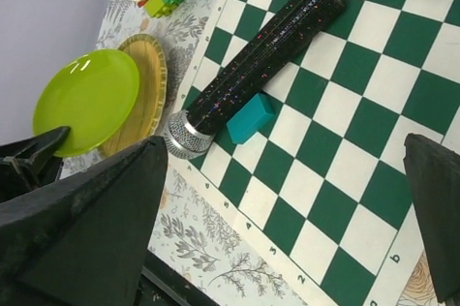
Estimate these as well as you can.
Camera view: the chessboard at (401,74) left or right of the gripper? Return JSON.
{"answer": "right"}
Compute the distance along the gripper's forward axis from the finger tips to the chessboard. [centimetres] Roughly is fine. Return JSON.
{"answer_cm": 13}
